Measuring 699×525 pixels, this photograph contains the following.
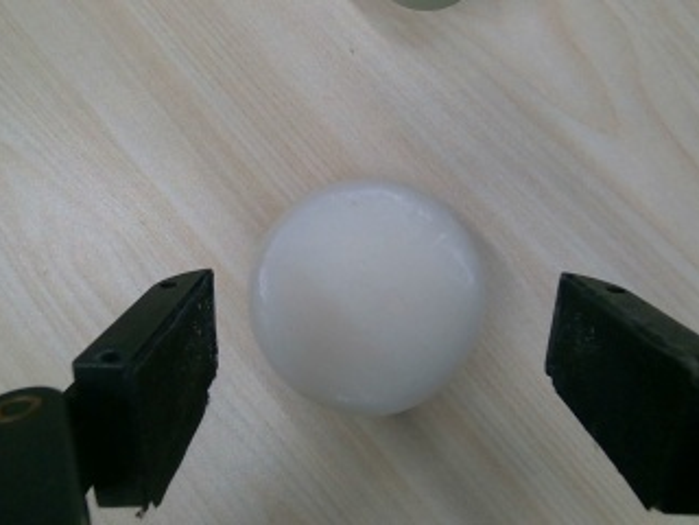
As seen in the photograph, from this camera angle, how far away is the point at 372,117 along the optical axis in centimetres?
16.3

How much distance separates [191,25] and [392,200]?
0.334ft

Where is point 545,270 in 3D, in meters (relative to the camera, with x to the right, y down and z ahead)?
(0.065, 0.003, 0.160)

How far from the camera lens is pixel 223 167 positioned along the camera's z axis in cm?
16.2

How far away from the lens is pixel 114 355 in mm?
66

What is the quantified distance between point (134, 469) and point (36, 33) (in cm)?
16.8

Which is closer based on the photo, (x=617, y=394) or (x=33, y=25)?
(x=617, y=394)

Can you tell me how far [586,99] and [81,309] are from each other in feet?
0.613

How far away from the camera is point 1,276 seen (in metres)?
0.159

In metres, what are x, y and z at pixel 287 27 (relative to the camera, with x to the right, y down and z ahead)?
(-0.022, -0.082, 0.165)

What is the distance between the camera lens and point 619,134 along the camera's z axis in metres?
0.163

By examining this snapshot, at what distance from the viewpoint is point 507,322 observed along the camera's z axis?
0.159 m

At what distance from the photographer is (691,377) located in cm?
6.4

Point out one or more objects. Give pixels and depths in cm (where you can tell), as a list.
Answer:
- table [38,141]: 16.2 cm
- pale green scrap [427,3]

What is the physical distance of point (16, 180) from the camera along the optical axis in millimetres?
161

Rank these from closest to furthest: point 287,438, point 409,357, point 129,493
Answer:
point 129,493 < point 409,357 < point 287,438

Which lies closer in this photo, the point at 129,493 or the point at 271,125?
the point at 129,493
